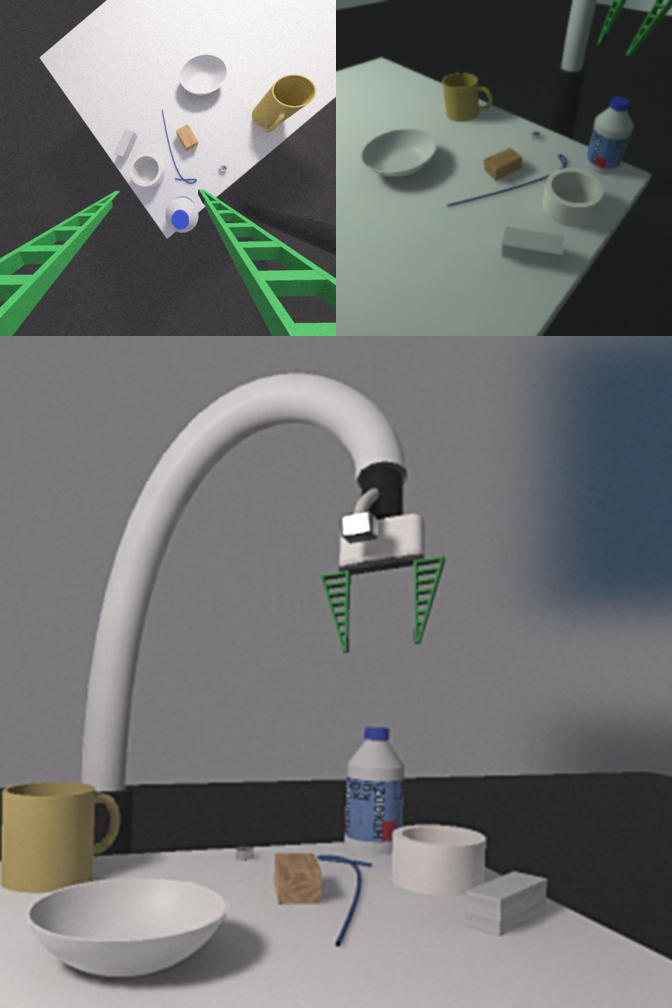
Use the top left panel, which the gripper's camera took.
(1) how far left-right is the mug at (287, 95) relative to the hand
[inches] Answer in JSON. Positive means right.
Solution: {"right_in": 12.7}
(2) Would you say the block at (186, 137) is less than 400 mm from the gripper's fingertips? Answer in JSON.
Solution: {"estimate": true}
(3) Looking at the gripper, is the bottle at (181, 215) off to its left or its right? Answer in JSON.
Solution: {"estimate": "right"}
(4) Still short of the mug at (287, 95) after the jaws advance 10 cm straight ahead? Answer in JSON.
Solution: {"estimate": true}
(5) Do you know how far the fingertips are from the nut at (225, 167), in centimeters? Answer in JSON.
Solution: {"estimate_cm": 27.7}
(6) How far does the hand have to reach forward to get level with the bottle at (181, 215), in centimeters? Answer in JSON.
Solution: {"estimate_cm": 6.6}
